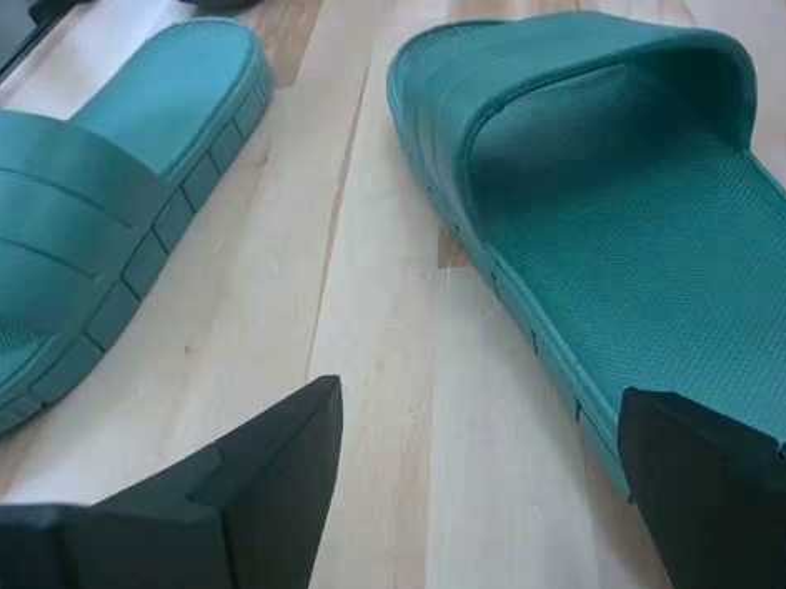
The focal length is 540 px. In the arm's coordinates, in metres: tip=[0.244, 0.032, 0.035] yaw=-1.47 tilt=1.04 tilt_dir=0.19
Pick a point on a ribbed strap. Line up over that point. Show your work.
Ribbed strap: pixel (27, 202)
Spot straight below the gripper: (494, 489)
Error right in the picture ≈ -0.153 m
Error up in the picture ≈ 0.091 m
Picture right, in the arm's axes = (cos(yaw), sin(yaw)) = (cos(-1.47), sin(-1.47)) = (0.101, -0.995)
Picture up, in the arm's axes = (-sin(yaw), cos(yaw)) = (0.995, 0.101)
Move = error right · picture right + error up · picture up = -0.153 · (0.101, -0.995) + 0.091 · (0.995, 0.101) = (0.075, 0.161) m
Target = tip + move = (0.244, 0.032) + (0.075, 0.161) = (0.319, 0.193) m
Distance to move = √(0.075² + 0.161²) = 0.178 m
Lined up already (within 0.02 m)? 0.178 ≥ 0.02, so no
